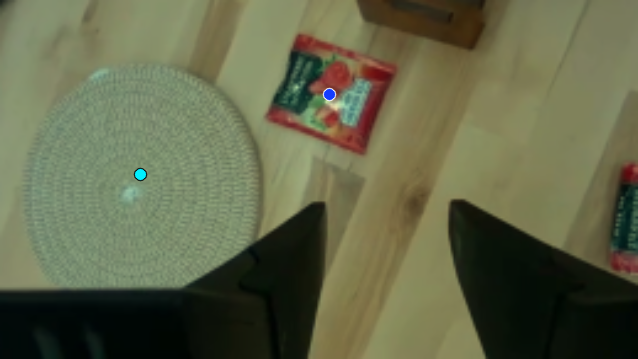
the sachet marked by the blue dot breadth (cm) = 7.0
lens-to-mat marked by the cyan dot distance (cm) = 27.5
